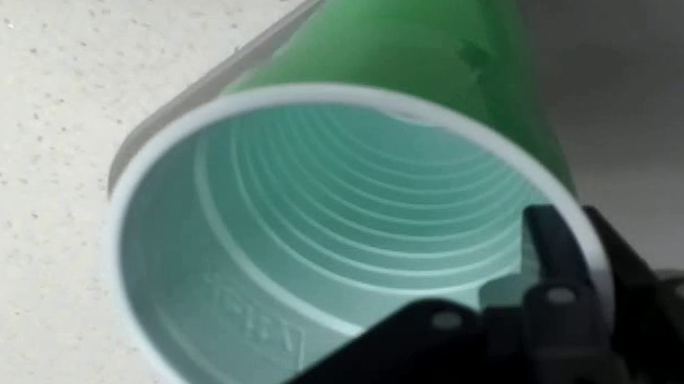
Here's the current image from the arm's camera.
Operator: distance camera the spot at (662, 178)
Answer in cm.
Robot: That's 34.3 centimeters.
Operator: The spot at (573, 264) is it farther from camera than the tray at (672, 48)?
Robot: no
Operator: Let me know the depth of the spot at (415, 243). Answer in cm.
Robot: 21.7 centimeters from the camera.
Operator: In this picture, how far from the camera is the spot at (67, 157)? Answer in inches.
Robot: About 14.5 inches from the camera.
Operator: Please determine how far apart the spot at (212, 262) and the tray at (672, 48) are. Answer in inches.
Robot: Best guess: 8.3 inches.
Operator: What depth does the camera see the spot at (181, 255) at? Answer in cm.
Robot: It's about 17.9 centimeters away.
